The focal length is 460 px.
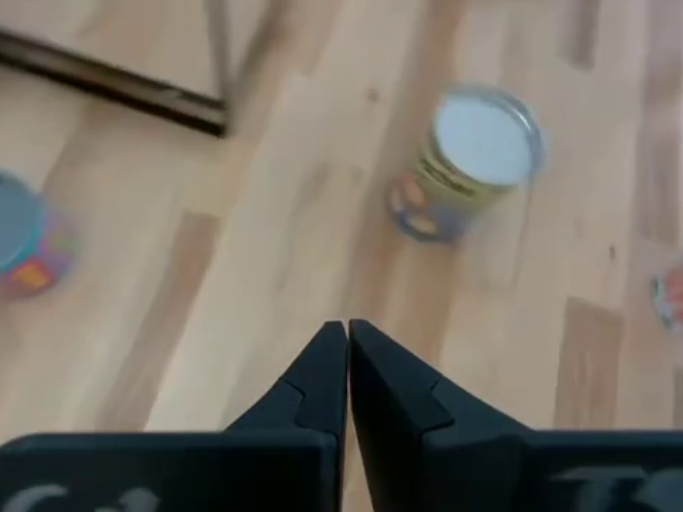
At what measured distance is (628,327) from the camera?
1.219 feet

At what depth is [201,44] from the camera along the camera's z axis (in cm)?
32.3

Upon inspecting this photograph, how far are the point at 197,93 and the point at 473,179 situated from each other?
0.19m

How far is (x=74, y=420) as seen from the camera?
10.61 inches

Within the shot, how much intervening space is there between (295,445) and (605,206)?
0.44 meters

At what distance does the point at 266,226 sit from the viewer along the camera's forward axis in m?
0.34

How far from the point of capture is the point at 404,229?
357mm

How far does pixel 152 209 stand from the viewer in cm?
32.3

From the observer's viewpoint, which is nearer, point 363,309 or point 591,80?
point 363,309

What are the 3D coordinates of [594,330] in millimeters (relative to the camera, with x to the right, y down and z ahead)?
(191, 57, 364)

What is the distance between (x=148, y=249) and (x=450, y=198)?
206mm

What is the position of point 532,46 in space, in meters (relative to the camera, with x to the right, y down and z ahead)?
(0.180, -0.198, 0.451)

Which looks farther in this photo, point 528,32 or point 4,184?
point 528,32

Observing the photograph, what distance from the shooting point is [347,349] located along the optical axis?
89 mm

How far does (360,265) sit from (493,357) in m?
0.12

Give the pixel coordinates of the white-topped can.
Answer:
(470, 158)

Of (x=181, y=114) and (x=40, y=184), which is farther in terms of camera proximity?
(x=181, y=114)

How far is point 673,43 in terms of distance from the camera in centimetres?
49.0
